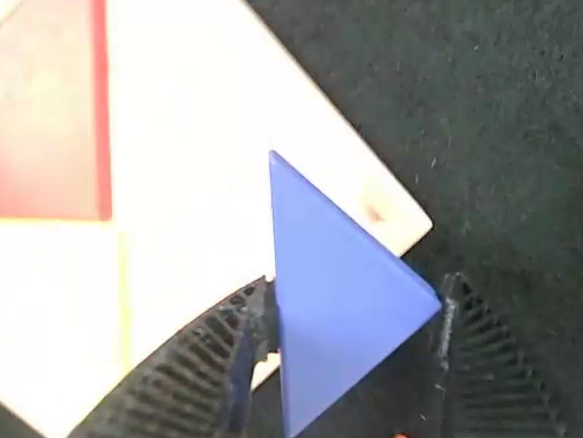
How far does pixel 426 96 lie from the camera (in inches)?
5.63

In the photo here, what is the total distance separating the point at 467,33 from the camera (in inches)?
5.51

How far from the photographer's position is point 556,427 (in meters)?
0.083

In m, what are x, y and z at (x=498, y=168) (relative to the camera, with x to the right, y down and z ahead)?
(0.058, -0.014, 0.147)

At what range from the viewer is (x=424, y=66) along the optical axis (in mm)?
141

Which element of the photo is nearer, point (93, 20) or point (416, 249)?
point (93, 20)

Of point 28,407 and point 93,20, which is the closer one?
point 93,20

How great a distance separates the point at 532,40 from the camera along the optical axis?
0.141 m

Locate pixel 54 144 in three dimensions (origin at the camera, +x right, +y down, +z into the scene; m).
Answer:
(-0.058, -0.018, 0.137)

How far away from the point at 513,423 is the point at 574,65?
0.102 m

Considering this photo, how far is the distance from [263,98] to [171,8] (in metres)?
0.031

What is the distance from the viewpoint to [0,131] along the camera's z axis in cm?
13.5

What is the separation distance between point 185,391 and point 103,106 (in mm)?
77

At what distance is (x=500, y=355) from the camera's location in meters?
0.099

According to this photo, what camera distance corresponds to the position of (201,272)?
15.1 centimetres
